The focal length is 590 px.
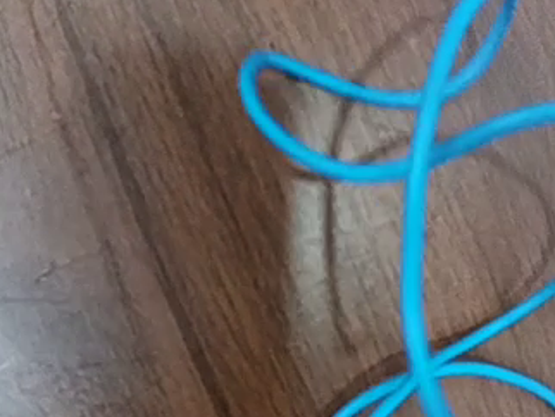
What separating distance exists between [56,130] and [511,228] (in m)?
0.07

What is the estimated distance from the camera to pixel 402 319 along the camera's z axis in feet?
0.29

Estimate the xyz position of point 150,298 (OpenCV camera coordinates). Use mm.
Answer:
(-19, 14, 86)

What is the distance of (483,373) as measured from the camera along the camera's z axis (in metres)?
0.09

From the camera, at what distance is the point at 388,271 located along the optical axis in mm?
90

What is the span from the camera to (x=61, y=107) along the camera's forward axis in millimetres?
85

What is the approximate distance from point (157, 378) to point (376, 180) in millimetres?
46

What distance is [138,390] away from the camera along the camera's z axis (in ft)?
0.28

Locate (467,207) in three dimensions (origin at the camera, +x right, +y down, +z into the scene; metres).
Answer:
(0.030, 0.000, 0.091)

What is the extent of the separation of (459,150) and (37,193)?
0.07 metres

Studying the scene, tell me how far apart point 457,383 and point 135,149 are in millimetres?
64

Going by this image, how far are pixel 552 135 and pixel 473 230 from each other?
0.073ft

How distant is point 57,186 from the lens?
8.5cm

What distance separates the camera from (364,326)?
0.293 ft

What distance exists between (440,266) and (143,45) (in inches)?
2.26

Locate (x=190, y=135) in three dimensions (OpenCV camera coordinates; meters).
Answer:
(-0.013, -0.011, 0.086)

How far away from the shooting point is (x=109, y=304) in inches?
3.37

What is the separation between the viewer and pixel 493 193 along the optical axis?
0.09 m
